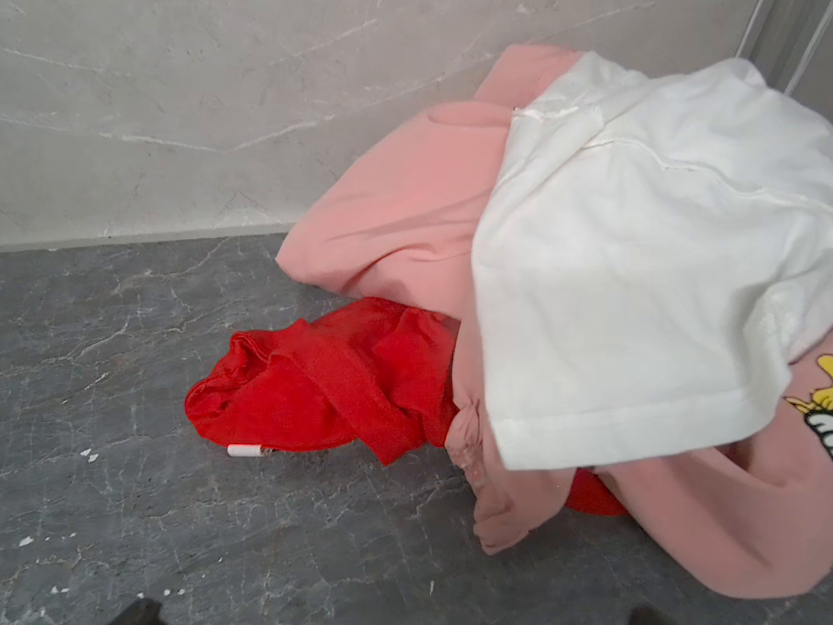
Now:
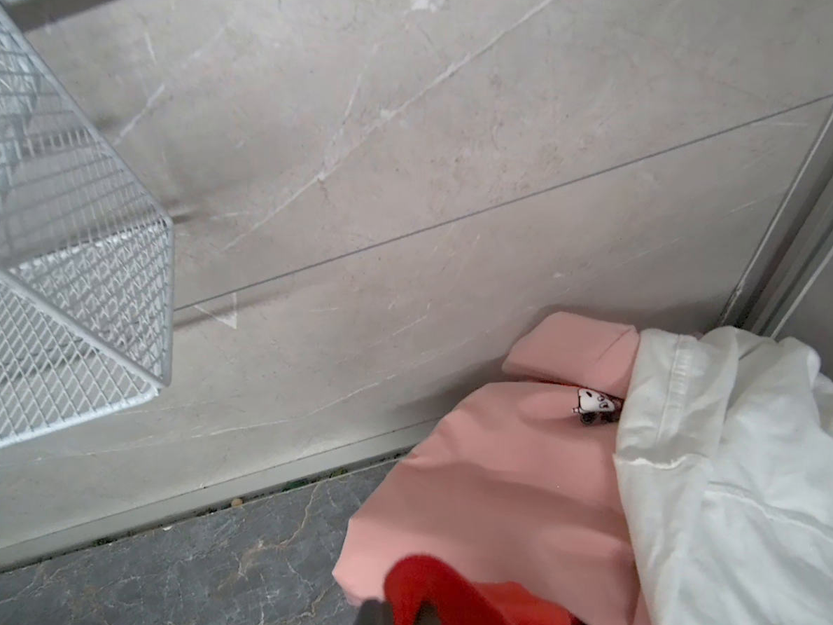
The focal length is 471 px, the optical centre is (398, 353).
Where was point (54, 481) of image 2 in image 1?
out of view
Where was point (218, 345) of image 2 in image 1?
out of view
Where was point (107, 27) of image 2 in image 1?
out of view
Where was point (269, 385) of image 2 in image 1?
[194, 75]
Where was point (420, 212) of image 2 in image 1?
out of view
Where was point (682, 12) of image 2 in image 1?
out of view
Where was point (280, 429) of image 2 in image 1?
[201, 162]
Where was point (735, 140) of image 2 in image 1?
out of view
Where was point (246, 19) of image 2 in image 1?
out of view
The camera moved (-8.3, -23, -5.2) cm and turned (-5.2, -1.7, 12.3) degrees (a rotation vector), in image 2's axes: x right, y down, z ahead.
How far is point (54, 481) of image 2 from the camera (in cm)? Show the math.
In image 1: out of view, so can't triangulate
Estimated depth ~ 45.9 cm
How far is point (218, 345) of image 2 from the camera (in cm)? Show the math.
In image 1: out of view, so can't triangulate
Estimated depth ~ 36.4 cm
